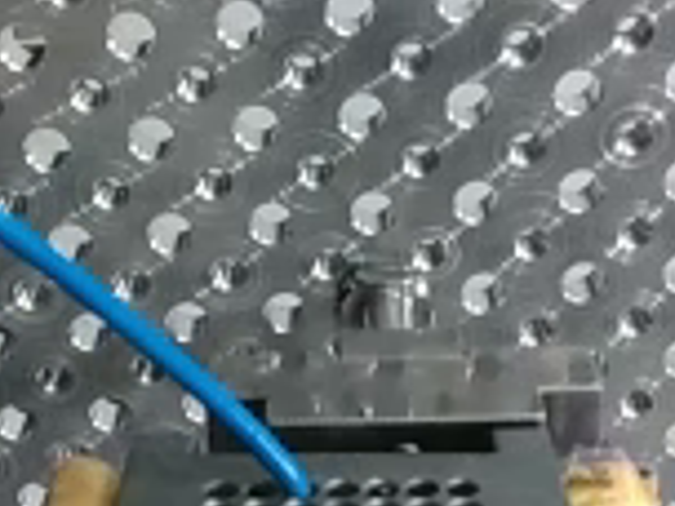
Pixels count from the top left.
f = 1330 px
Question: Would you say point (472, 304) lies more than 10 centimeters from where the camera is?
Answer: Yep.

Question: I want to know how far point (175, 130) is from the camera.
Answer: About 25.3 centimeters from the camera.

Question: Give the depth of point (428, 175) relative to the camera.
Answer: The depth is 25.8 centimeters.

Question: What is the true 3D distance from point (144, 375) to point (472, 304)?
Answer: The distance is about 7.0 centimeters.

